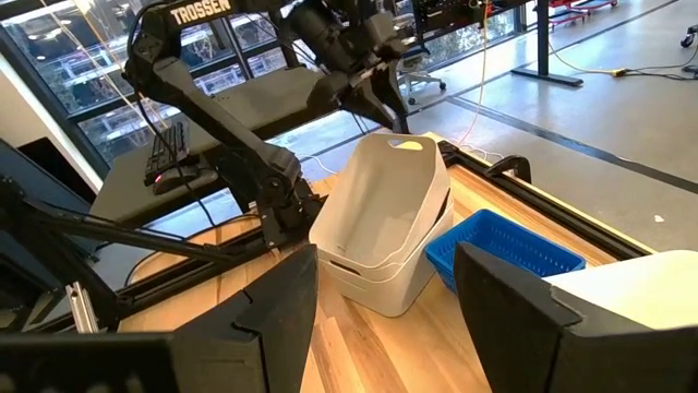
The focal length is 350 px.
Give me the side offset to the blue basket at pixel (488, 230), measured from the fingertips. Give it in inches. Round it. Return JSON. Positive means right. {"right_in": 7}
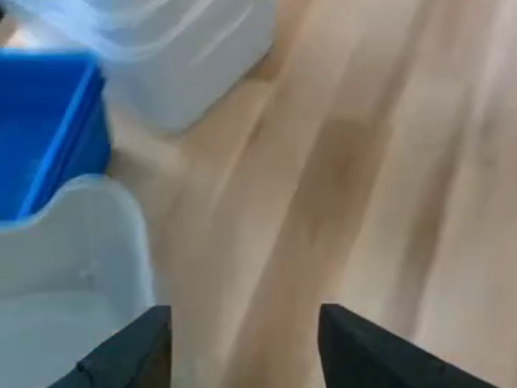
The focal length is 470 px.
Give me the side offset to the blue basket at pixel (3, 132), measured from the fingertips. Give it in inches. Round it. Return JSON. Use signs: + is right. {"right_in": -7}
